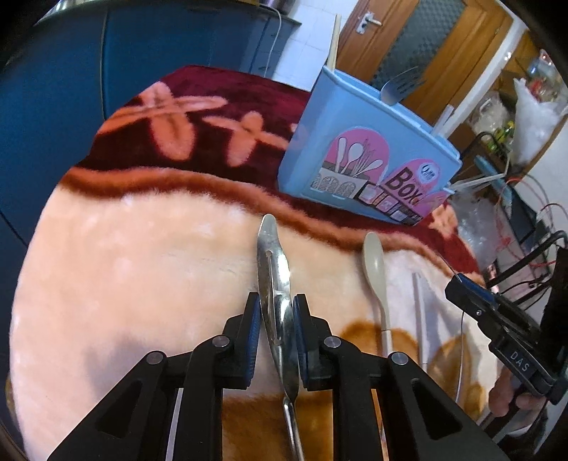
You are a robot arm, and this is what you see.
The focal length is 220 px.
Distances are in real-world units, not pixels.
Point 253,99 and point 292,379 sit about 32.9 centimetres from each other.
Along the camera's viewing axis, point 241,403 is 9.4 centimetres out.
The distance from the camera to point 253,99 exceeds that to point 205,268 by 14.1 centimetres.
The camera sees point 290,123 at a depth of 25.8 centimetres.
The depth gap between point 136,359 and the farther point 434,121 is 91.5 centimetres.
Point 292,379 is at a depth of 9.7 centimetres.
